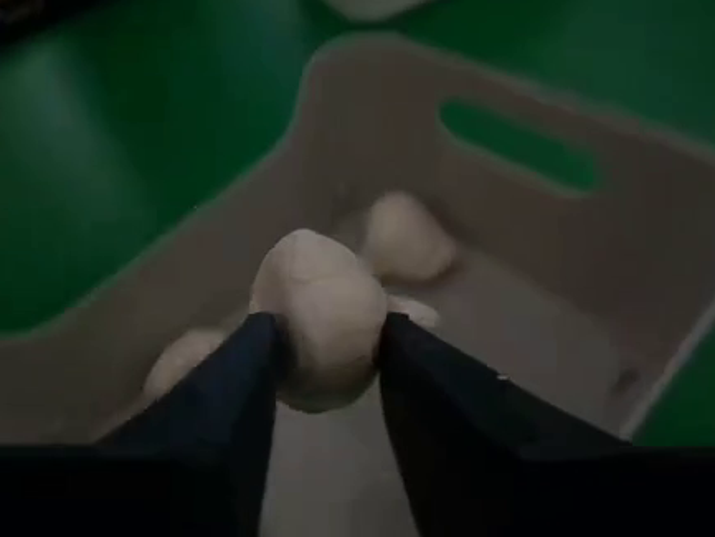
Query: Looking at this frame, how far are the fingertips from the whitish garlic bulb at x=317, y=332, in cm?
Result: around 1.5 centimeters
